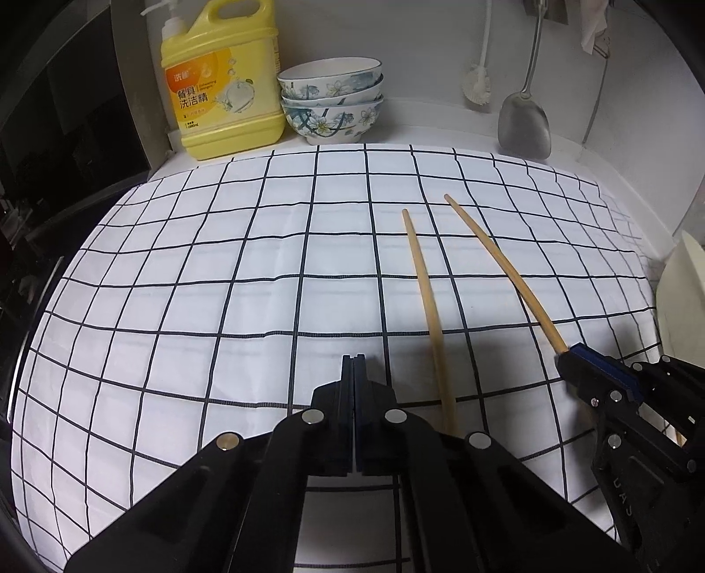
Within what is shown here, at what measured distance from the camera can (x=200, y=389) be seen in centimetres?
12.0

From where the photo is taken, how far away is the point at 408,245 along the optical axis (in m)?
0.180

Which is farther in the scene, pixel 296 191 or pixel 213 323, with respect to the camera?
pixel 296 191

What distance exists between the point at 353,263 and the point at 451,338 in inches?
2.97

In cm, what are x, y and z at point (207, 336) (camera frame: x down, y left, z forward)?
(2.4, 8.3, 13.9)

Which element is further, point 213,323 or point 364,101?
point 364,101

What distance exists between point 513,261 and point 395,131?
0.252 metres

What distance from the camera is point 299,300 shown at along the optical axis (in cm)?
15.3

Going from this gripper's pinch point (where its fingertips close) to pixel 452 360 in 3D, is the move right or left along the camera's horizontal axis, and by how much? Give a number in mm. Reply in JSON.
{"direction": "right", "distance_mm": 53}

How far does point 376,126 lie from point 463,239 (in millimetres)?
246

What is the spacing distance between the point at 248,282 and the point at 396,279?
92 mm

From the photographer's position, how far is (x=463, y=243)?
0.182m

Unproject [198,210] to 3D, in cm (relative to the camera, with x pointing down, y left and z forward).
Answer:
(-7.7, 13.8, 20.7)

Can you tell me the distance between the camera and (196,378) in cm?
12.3

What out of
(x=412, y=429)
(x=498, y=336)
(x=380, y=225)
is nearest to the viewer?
(x=412, y=429)

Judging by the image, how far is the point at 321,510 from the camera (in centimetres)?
8.8

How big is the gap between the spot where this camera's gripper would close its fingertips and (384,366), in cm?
1.7

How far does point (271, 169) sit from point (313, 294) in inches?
5.90

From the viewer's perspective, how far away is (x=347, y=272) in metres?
0.165

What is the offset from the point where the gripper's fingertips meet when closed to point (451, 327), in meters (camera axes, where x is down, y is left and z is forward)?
(-0.017, -0.056, 0.013)

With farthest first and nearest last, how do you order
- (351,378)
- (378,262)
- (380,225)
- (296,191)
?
(296,191)
(380,225)
(378,262)
(351,378)

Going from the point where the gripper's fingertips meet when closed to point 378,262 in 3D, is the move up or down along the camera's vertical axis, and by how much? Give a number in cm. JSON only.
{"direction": "up", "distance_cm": 5.5}

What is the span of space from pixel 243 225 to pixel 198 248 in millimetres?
40

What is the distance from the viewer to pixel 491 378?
4.91 inches

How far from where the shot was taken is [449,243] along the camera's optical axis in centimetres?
18.2

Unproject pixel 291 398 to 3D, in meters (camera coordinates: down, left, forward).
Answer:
(0.049, 0.029, 0.119)

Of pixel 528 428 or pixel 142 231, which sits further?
pixel 142 231
